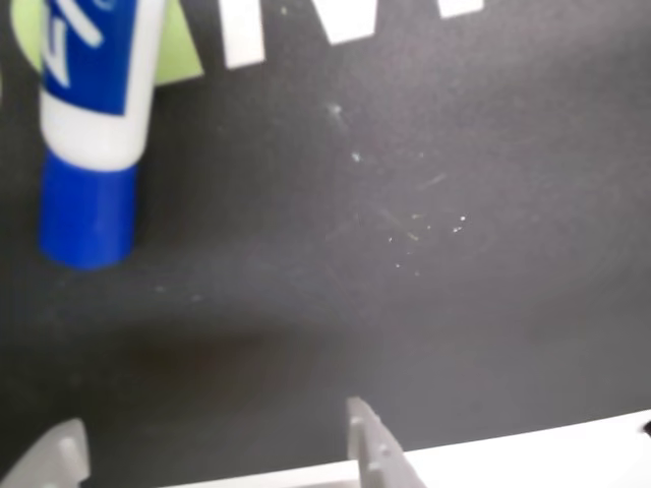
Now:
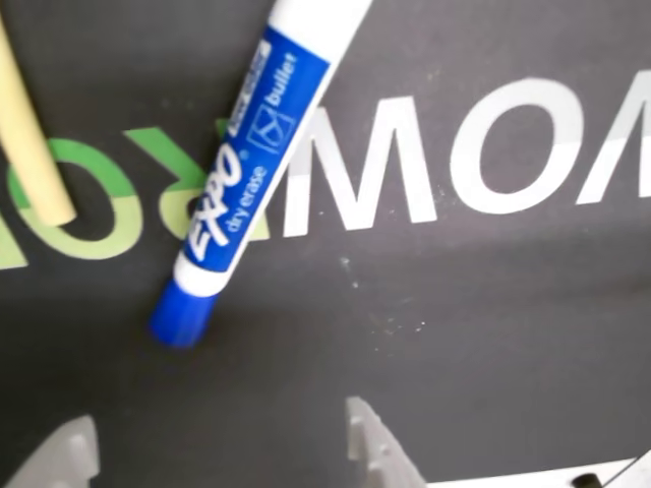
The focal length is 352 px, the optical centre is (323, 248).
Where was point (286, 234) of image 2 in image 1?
[230, 62]
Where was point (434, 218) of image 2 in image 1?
[479, 5]
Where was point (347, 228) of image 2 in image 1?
[332, 40]
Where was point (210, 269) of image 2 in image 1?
[92, 108]
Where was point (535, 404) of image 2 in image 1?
[616, 330]
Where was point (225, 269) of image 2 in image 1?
[121, 111]
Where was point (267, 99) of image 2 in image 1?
out of view
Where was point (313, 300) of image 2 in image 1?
[295, 190]
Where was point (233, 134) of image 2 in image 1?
out of view
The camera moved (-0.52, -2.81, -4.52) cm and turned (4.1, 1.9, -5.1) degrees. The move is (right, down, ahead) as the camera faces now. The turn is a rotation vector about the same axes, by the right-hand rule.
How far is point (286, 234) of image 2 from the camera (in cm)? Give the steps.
Match in image 1: (230, 62)
Lens distortion: small
Without the rotation = (230, 62) rotated by (-4.1, -1.9, 5.1) degrees = (236, 84)
Parallax in y = 84 - 234 = -150 px
Pixels from centre = 84 - 248 = -164 px
Depth = (focal length × move down - pixels from centre × move ahead) / parallax = (352 × (-2.81) - (-164) × (-4.52)) / (-150) = (-989.12 - 741.28) / (-150) = -1730.4 / (-150) = 11.5 cm
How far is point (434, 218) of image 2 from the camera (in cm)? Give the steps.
Match in image 1: (479, 5)
Lens distortion: small
Without the rotation = (479, 5) rotated by (-4.1, -1.9, 5.1) degrees = (477, 57)
Parallax in y = 57 - 218 = -161 px
Pixels from centre = 57 - 248 = -191 px
Depth = (focal length × move down - pixels from centre × move ahead) / parallax = (352 × (-2.81) - (-191) × (-4.52)) / (-161) = (-989.12 - 863.32) / (-161) = -1852.44 / (-161) = 11.5 cm
